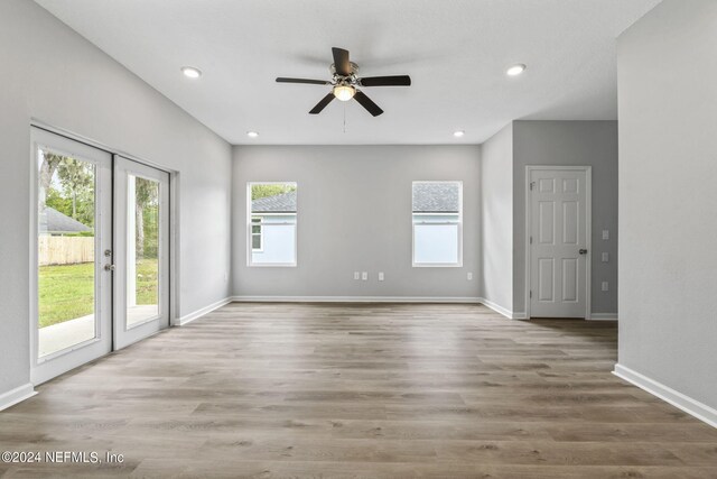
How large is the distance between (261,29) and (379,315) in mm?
3846

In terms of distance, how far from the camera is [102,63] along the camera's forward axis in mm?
3021

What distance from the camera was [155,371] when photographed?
2.84 meters

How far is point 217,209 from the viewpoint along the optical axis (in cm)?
554

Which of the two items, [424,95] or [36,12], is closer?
[36,12]

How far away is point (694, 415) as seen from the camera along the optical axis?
83.0 inches

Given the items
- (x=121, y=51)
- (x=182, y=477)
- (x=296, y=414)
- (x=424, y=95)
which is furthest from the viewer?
(x=424, y=95)

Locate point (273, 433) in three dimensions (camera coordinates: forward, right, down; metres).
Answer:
(1.93, -0.50, 1.16)

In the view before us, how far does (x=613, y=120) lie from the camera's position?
477cm

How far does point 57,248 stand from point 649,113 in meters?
4.88

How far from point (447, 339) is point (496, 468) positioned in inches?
84.9

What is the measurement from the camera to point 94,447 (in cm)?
180

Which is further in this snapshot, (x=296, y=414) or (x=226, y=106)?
(x=226, y=106)

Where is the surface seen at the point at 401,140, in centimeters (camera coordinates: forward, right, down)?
(574, 77, -175)

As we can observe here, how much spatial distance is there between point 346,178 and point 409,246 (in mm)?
1715

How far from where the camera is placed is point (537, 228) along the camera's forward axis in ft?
15.8

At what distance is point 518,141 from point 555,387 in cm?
357

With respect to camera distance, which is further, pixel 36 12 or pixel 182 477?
pixel 36 12

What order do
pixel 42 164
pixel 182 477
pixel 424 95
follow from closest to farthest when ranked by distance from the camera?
pixel 182 477 < pixel 42 164 < pixel 424 95

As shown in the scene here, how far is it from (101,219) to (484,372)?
3.88m

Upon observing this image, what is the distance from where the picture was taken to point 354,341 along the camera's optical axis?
12.1ft

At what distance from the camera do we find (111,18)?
2.57 meters

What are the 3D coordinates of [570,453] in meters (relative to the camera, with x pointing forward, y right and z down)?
(1.74, 1.14, 1.15)
